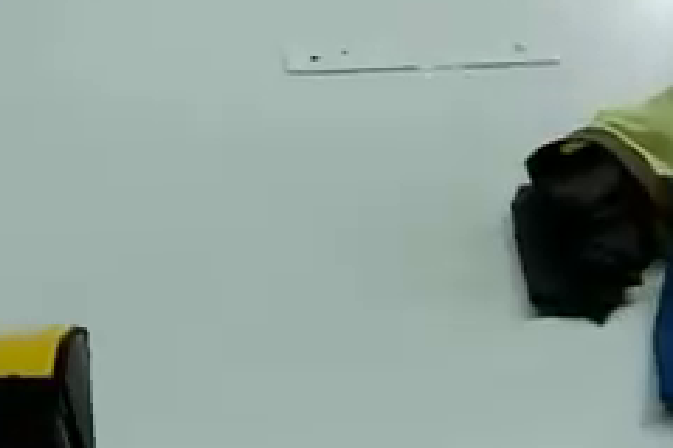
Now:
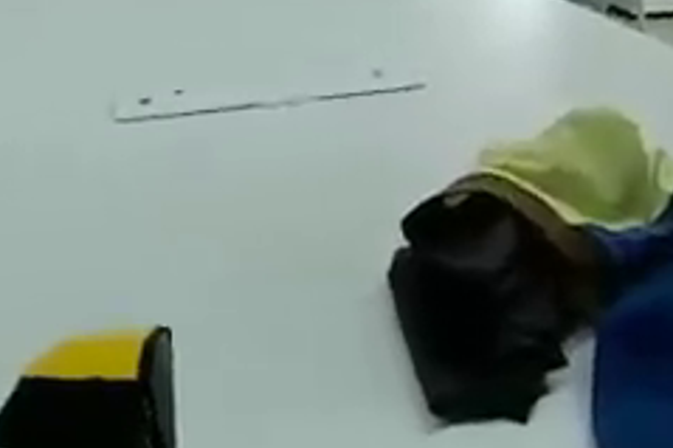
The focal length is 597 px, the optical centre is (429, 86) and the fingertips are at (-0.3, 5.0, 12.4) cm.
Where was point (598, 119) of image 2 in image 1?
out of view
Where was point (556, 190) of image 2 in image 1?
[652, 147]
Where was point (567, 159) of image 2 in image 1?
[666, 124]
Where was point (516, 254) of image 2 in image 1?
[613, 192]
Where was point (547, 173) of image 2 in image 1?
[648, 133]
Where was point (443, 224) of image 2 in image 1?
[559, 162]
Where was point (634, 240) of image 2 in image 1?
out of view
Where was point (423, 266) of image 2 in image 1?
[541, 193]
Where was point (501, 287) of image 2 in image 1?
[597, 214]
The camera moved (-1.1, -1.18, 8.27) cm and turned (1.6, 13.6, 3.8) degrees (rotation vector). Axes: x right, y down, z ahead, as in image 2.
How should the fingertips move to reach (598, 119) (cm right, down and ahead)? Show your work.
Match in image 1: out of view, so can't triangulate
Estimated depth ≈ 35.0 cm
Right of the camera ≈ 10.2 cm
Down from the camera ≈ 2.0 cm
Offset = (right, down, depth) − fingertips = (10.2, 2.0, 35.0) − (-0.3, 5.0, 12.4) = (10.5, -3.0, 22.6) cm
Between the fingers? no
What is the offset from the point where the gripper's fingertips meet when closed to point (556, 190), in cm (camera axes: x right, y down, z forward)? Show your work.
Match in image 1: (652, 147)
Lens distortion: too large to triangulate
Estimated depth ≈ 32.4 cm
Right of the camera ≈ 7.1 cm
Down from the camera ≈ 5.8 cm
Offset = (right, down, depth) − fingertips = (7.1, 5.8, 32.4) − (-0.3, 5.0, 12.4) = (7.4, 0.8, 20.0) cm
Between the fingers? no
